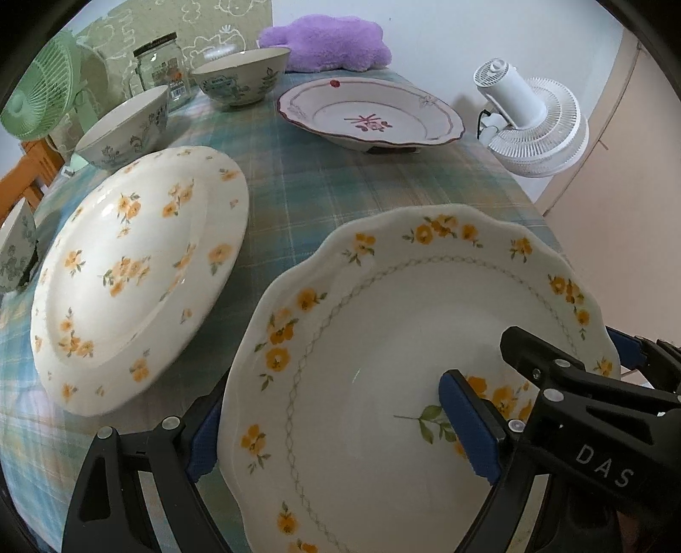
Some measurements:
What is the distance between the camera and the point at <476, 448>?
7.0 cm
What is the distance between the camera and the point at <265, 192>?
17.4 cm
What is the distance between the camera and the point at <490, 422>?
6.9 cm
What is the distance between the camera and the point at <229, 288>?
13.9 cm
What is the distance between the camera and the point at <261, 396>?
9.1 cm
